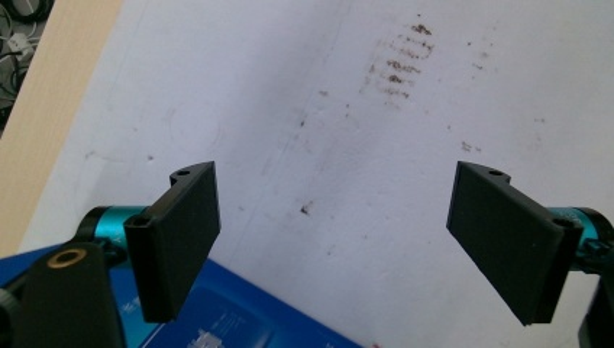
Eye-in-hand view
[request] Checking: how far is the box at [239, 313] from my camera right now? (Unit: inches)
[reply] Approximately 10.3 in.
[request] How far back from the lens is pixel [393, 122]? (Unit: inches)
[reply] Approximately 10.4 in.
[request] Of the two, pixel [81, 235] and pixel [462, 255], which one is farther back?
[reply] Pixel [462, 255].
[request] How far from the box at [239, 313] is pixel [81, 235]? (Unit: inches)
[reply] Approximately 8.3 in.
[request] which of pixel [225, 15] and pixel [520, 241] does the camera see from farther away
[reply] Pixel [225, 15].
[request] Camera-to-pixel [601, 205] range? (Unit: inches)
[reply] Approximately 9.6 in.
[request] depth from camera for pixel [491, 63]
(Unit: inches)
[reply] Approximately 9.9 in.
[request] Between pixel [225, 15] and pixel [393, 122], how far is it? (Unit: inches)
[reply] Approximately 7.0 in.
